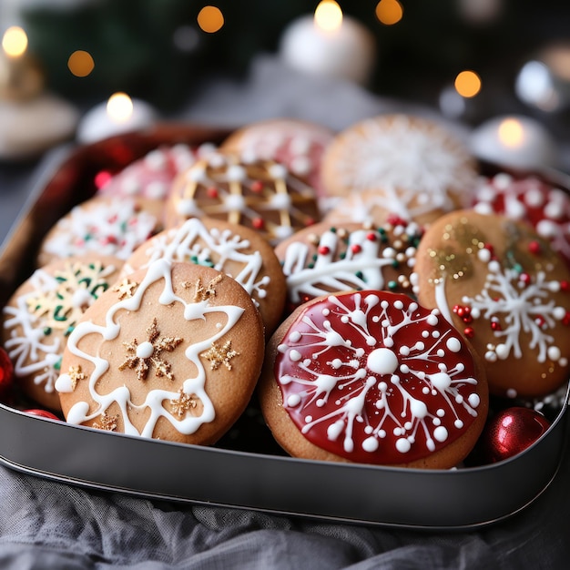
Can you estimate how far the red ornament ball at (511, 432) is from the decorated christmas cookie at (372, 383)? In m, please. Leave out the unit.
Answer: 0.050
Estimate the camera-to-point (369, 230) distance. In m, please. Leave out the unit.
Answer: 0.385
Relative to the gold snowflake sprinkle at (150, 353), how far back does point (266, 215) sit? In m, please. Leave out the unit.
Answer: 0.076
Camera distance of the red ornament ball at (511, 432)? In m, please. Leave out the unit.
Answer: 0.343
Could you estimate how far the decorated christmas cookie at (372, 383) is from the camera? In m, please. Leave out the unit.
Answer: 0.335
